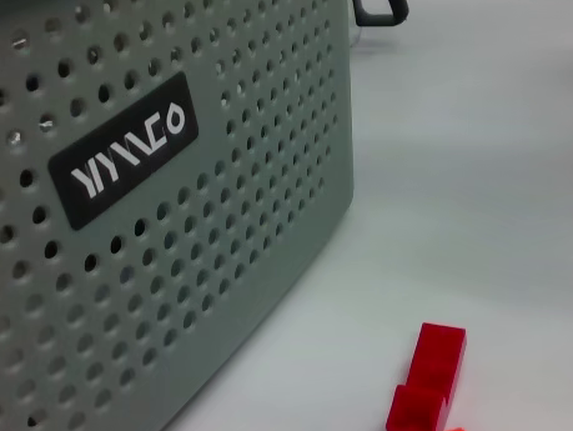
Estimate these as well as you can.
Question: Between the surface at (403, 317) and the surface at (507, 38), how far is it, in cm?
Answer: 35.7

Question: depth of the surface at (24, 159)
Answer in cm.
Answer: 18.1

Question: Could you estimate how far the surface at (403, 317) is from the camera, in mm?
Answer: 300

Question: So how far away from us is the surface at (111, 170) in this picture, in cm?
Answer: 20.6

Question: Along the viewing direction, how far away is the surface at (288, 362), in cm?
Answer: 28.4

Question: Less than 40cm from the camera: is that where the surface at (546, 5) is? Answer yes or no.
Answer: No.

